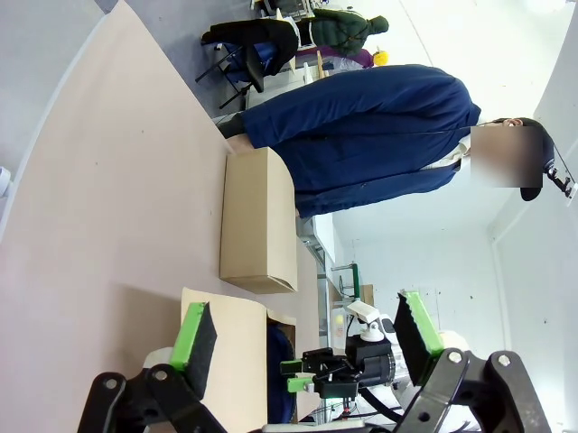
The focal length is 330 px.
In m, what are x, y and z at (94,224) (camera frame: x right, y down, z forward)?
(-0.193, 0.003, 0.286)

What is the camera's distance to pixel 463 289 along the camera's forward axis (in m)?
3.578

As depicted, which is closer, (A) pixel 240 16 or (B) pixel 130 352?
(B) pixel 130 352

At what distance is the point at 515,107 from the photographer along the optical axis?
267.3 centimetres

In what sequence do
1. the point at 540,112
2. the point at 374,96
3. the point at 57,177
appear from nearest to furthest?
the point at 57,177
the point at 374,96
the point at 540,112

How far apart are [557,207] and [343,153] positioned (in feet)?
8.473

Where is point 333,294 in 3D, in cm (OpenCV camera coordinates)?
(32.7, 53.1, 232.4)

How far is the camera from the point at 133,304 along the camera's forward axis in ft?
1.063

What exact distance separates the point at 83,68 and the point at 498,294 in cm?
431.5

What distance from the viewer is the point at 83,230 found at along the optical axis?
271mm

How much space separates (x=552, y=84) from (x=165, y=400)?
303.5cm

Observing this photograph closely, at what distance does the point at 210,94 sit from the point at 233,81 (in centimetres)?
39.1

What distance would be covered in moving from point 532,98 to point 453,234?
2.028 m

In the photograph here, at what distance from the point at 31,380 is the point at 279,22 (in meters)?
2.378

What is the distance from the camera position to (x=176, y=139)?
0.448 m

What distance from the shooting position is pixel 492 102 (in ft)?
9.052

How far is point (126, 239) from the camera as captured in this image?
0.331m

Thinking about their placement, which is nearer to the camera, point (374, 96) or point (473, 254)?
point (374, 96)

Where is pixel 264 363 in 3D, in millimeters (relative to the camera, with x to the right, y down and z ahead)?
(-36, 205, 444)

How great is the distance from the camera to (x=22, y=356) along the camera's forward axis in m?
0.179

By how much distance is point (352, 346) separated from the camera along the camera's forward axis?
20.56 inches

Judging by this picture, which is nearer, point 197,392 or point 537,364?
point 197,392

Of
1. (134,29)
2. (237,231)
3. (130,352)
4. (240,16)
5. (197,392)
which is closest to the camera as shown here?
(197,392)
